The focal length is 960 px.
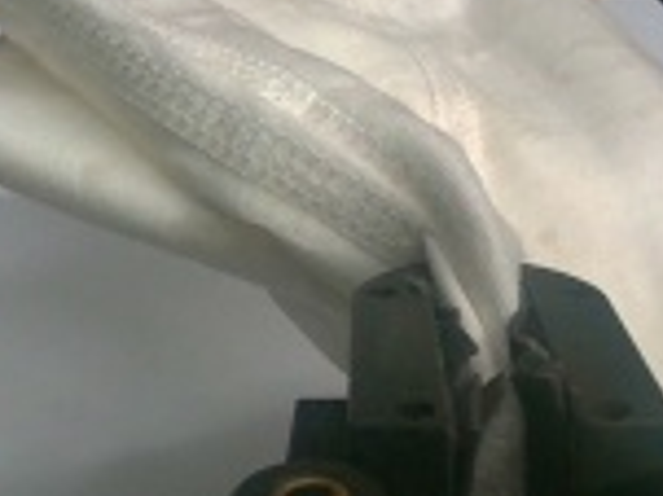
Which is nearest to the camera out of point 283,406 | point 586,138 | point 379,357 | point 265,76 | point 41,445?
point 379,357

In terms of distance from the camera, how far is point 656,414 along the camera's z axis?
79mm

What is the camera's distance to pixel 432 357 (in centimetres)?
8.9

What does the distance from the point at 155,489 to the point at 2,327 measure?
63mm

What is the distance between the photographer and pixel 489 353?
0.335 feet

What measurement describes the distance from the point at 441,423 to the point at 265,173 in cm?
4.6

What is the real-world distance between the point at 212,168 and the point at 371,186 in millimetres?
19

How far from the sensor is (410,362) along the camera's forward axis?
8.8 cm

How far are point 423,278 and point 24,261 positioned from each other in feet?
0.646

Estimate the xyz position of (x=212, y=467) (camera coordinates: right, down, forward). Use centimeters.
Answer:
(-3.1, 5.9, 25.2)

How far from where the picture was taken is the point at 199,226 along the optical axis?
12.5cm

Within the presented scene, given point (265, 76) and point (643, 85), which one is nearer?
point (265, 76)

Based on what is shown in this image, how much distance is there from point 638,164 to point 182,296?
0.546ft

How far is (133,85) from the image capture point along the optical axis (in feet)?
0.379

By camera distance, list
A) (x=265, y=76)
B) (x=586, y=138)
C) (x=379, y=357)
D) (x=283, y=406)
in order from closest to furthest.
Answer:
(x=379, y=357), (x=265, y=76), (x=586, y=138), (x=283, y=406)

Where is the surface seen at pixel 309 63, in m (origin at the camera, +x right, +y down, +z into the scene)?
(-0.003, -0.023, 0.121)

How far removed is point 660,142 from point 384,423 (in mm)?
96

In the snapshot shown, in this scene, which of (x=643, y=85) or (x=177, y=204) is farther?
(x=643, y=85)

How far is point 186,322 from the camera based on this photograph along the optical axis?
281mm

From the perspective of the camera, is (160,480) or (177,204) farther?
(160,480)

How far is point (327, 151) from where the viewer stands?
0.367 ft

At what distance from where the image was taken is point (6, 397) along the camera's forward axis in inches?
9.75

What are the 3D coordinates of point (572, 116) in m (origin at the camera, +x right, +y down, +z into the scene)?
(0.041, -0.022, 0.162)
